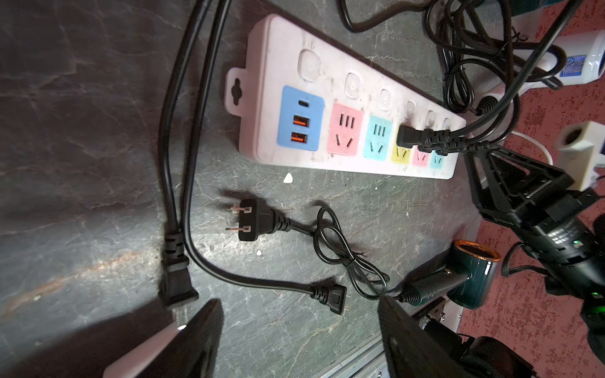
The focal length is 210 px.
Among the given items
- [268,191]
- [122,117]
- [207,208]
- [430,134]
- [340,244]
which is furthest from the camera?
[340,244]

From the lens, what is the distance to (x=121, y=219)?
4.73 inches

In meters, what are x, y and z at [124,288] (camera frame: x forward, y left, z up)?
(0.128, 0.106, -0.057)

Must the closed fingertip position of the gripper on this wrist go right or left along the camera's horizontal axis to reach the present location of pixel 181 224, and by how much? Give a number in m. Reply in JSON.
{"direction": "left", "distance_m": 0.076}

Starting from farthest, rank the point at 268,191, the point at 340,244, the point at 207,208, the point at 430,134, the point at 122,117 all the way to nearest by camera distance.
the point at 340,244, the point at 430,134, the point at 268,191, the point at 207,208, the point at 122,117

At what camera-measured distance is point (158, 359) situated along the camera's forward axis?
0.207ft

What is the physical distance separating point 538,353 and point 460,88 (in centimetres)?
67.8

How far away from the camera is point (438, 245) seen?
41.0 centimetres

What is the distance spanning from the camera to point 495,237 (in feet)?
1.874

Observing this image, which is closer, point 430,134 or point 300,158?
point 300,158

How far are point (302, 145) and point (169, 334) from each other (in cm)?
13.5

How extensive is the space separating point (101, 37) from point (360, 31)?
0.179m

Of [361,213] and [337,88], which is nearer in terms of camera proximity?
[337,88]

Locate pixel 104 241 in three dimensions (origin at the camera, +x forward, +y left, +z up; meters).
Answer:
(0.118, 0.109, -0.028)

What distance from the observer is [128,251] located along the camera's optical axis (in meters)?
0.125

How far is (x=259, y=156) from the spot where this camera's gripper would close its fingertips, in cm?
8.0

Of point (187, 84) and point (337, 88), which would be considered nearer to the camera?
point (187, 84)

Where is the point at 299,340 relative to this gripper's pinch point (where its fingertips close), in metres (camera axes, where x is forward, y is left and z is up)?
(0.138, 0.001, -0.107)

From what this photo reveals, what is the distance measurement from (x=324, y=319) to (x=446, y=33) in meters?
0.352

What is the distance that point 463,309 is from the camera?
0.633 m

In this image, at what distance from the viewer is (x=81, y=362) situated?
12.4 centimetres

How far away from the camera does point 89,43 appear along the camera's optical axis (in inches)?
3.89

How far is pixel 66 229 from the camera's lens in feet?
0.354

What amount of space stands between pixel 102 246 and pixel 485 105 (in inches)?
17.78

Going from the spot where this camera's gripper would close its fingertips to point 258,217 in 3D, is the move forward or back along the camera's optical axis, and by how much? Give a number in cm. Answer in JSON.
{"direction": "forward", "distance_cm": 5.2}

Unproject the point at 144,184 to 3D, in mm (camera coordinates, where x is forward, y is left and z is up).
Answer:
(123, 90, 2)

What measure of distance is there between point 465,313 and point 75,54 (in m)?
0.901
